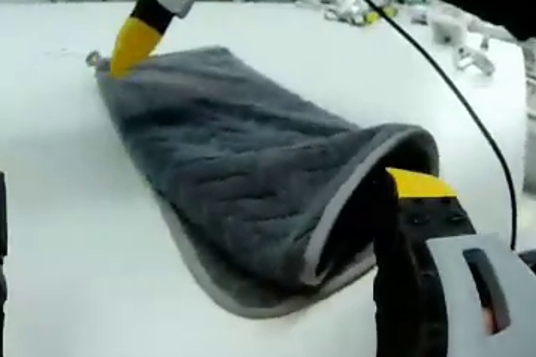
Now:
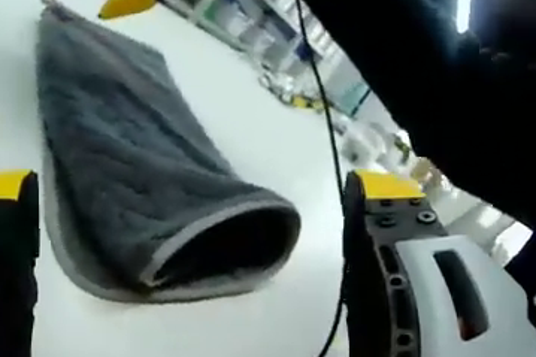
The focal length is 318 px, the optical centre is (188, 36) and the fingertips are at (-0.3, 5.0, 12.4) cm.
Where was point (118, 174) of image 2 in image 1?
[235, 190]
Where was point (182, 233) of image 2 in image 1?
[325, 217]
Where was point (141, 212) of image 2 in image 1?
[274, 217]
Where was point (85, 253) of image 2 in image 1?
[239, 282]
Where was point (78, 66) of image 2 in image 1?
[151, 105]
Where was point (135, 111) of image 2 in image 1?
[224, 117]
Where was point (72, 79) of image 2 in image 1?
[151, 121]
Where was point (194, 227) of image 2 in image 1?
[335, 204]
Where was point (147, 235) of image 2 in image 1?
[290, 238]
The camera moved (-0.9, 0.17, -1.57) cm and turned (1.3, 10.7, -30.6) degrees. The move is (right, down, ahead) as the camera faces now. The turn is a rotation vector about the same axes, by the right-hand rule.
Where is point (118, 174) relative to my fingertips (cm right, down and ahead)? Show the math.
Match in image 1: (235, 190)
Lens distortion: too large to triangulate
Depth ≈ 18.0 cm
Right of the camera ≈ -4.3 cm
Down from the camera ≈ 8.5 cm
Offset = (right, down, depth) − fingertips = (-4.3, 8.5, 18.0) − (-0.3, 5.0, 12.4) = (-4.0, 3.5, 5.6) cm
If I closed now, would that point be between the fingertips? no
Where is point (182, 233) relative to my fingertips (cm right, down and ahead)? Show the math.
Match in image 1: (325, 217)
Lens distortion: too large to triangulate
Depth ≈ 13.7 cm
Right of the camera ≈ -0.3 cm
Down from the camera ≈ 9.9 cm
Offset = (right, down, depth) − fingertips = (-0.3, 9.9, 13.7) − (-0.3, 5.0, 12.4) = (0.0, 4.9, 1.3) cm
If I closed now, would that point be between the fingertips? no
